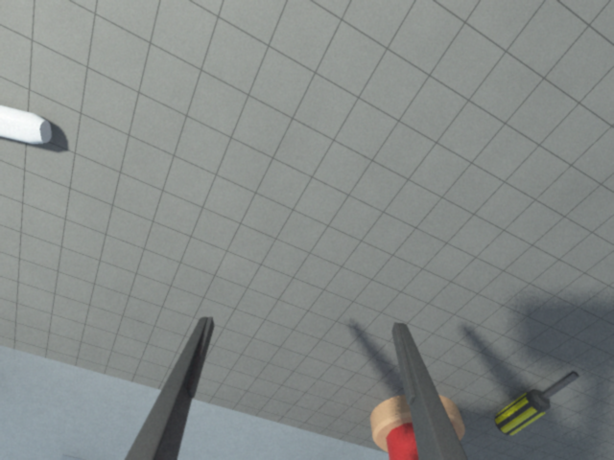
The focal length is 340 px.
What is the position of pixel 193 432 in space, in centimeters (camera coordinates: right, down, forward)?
(-65.1, 116.2, 194.3)

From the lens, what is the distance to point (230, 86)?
6.87 inches

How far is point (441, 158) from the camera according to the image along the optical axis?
194 millimetres

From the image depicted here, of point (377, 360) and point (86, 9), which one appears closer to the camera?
point (86, 9)

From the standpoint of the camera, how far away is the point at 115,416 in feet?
6.089

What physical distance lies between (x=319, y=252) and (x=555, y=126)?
0.153 metres

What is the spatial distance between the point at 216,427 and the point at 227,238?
6.771 ft

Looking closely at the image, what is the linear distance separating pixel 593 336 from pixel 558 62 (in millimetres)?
232

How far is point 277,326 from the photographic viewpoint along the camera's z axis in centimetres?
27.7

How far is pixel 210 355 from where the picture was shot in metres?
0.300

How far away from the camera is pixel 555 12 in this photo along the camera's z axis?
15.5 cm

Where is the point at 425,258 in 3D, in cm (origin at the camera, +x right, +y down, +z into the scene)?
(8.2, 2.0, 23.5)

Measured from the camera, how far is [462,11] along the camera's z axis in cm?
15.5

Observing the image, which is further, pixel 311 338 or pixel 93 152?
pixel 311 338

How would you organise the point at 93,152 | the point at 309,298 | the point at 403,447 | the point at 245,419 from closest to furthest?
1. the point at 93,152
2. the point at 309,298
3. the point at 403,447
4. the point at 245,419

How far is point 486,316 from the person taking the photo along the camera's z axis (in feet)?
0.875

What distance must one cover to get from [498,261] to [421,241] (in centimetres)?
5.8
